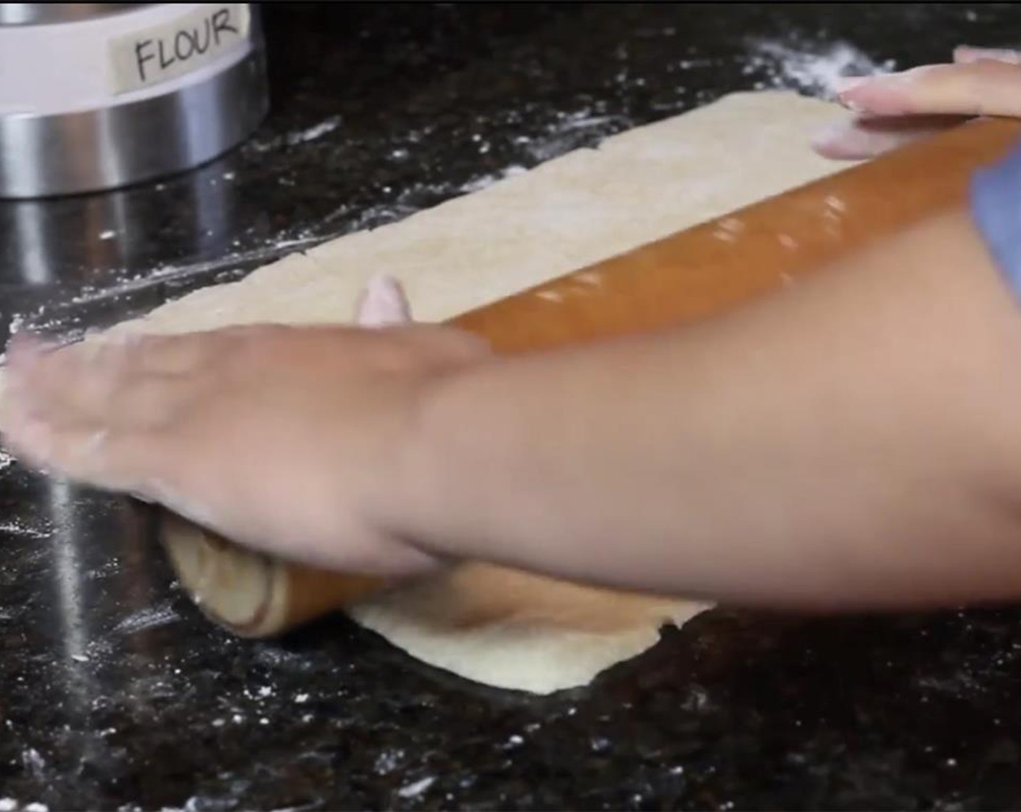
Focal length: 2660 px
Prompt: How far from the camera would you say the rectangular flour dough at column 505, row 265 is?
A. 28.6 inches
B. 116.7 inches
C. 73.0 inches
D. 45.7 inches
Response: D. 45.7 inches

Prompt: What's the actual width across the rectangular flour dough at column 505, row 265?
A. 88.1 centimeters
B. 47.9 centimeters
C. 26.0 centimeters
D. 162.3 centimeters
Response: C. 26.0 centimeters

